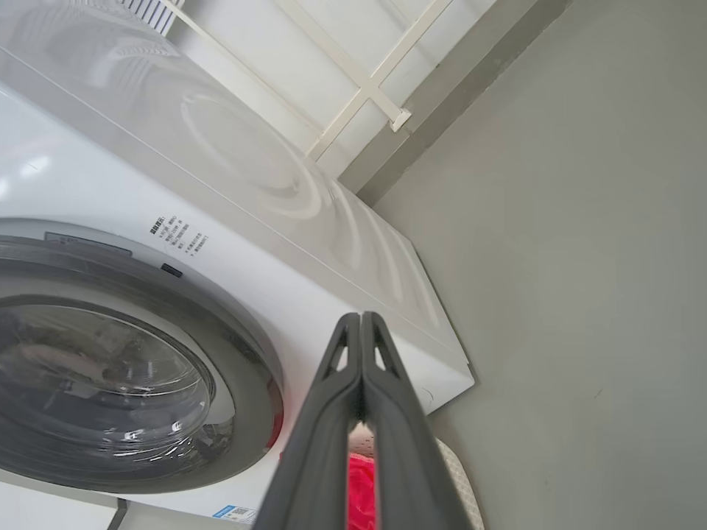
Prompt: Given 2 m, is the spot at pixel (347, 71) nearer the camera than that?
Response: Yes

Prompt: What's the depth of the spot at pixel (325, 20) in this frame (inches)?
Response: In this image, the depth of the spot at pixel (325, 20) is roughly 40.7 in.

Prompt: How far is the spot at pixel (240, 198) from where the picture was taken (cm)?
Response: From where the picture was taken, the spot at pixel (240, 198) is about 41.6 cm away.

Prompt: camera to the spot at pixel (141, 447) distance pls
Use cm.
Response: In this image, the depth of the spot at pixel (141, 447) is roughly 54.0 cm.

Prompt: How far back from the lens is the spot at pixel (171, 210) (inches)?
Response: Measured from the camera, the spot at pixel (171, 210) is 13.5 in away.

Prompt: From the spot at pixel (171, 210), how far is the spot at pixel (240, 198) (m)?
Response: The straight-line distance between the spot at pixel (171, 210) and the spot at pixel (240, 198) is 0.089 m.

